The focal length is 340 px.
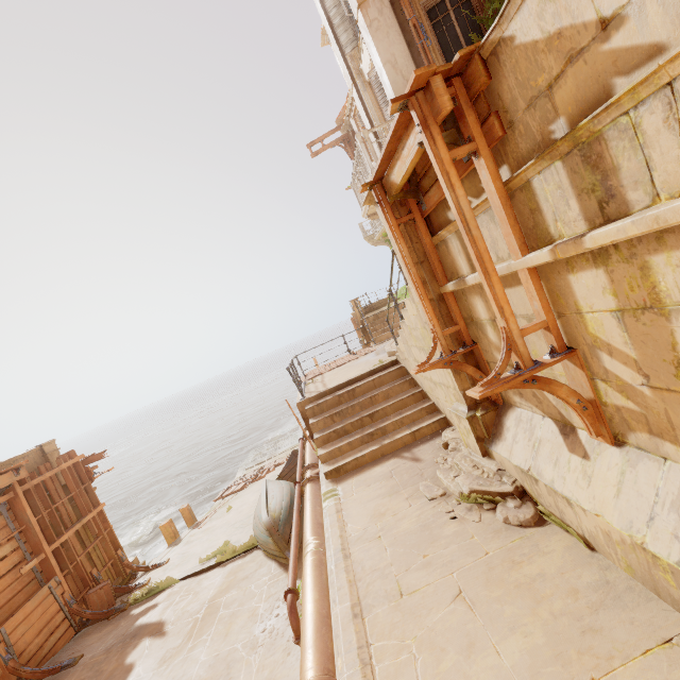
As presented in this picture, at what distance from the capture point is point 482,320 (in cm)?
438

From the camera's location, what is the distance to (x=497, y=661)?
2.74 m

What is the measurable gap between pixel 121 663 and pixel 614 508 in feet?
31.4

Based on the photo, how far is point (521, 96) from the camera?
2547 mm

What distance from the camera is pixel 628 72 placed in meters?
1.86

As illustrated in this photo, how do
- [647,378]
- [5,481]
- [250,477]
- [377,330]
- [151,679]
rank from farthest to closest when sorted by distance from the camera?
[250,477]
[377,330]
[5,481]
[151,679]
[647,378]

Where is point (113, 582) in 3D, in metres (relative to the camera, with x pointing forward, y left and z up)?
(11.30, 7.54, -8.07)

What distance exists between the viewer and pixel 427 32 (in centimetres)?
830

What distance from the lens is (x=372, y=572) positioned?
4.21m

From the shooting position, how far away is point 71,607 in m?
9.23

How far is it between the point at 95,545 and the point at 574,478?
1415cm

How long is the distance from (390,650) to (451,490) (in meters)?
2.31

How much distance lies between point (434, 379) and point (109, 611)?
10.8 metres

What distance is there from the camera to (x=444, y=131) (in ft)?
11.4

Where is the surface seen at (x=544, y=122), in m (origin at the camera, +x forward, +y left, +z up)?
(2.46, -1.48, 1.57)

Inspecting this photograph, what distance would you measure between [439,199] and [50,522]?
13.5 metres

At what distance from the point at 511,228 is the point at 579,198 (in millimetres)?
619

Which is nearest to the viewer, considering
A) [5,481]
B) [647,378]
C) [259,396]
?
[647,378]

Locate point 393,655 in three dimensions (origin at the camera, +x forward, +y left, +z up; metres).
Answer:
(3.13, -0.49, -2.90)

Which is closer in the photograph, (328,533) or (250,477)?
(328,533)

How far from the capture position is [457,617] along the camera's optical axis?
127 inches

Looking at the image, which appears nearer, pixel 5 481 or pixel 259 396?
pixel 5 481
